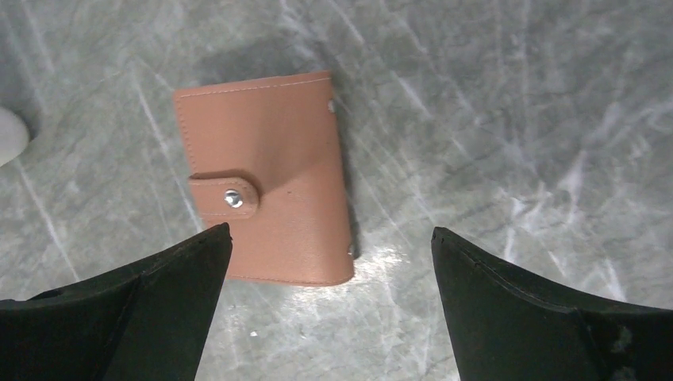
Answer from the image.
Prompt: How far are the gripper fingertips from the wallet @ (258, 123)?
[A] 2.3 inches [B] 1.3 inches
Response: [A]

